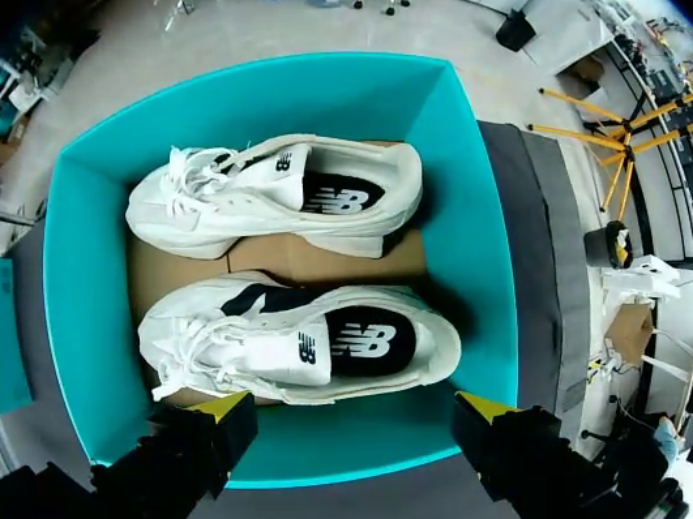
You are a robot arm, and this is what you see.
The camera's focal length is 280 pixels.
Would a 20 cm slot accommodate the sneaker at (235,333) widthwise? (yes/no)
yes

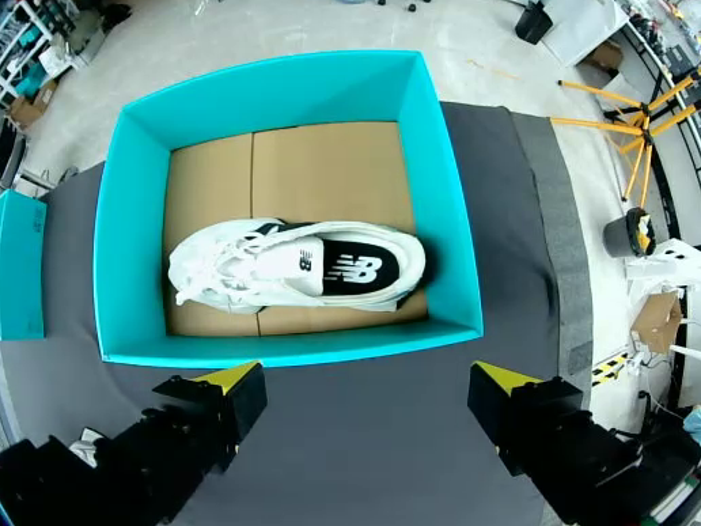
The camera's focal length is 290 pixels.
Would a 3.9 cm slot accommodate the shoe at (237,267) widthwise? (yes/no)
no

